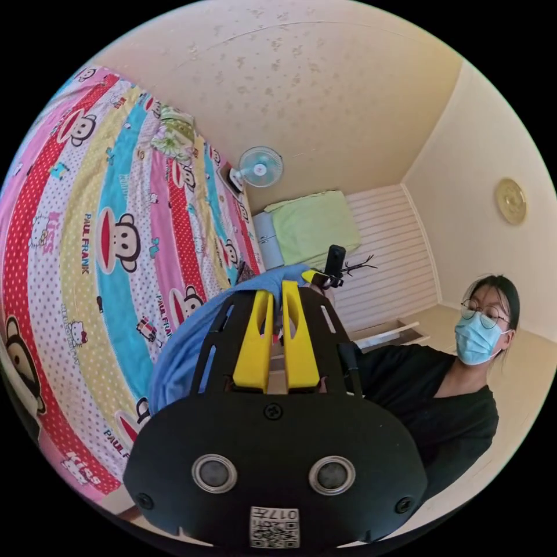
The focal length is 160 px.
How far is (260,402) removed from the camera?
0.05m

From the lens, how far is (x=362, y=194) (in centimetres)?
179.9

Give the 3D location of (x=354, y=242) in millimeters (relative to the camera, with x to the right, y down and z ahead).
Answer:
(779, -445, 1644)

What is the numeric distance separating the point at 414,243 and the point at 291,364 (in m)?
2.34

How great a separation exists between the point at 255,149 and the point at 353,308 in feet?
6.20

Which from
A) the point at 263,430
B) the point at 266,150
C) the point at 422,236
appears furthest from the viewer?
the point at 422,236

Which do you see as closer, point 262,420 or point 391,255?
point 262,420

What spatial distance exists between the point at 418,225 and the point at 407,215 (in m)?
0.20

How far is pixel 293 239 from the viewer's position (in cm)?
169.6

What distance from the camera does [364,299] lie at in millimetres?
1844

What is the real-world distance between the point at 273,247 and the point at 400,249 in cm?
155.9

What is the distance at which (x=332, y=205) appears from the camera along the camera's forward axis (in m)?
1.67

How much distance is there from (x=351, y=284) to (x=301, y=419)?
199.3 cm

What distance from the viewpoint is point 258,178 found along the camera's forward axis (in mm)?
939

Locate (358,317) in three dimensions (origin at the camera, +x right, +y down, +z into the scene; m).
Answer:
(0.945, 0.428, 1.887)

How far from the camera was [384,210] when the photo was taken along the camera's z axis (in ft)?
5.67

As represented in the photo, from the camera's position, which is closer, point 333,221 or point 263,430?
point 263,430

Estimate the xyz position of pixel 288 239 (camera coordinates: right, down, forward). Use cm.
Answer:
(5.4, -46.7, 170.4)

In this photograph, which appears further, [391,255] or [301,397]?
[391,255]

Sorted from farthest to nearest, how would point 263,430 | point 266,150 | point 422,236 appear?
point 422,236 → point 266,150 → point 263,430

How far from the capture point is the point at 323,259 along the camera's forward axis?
172.0 cm

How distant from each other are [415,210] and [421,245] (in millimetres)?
466

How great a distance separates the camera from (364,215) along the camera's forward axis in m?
1.80
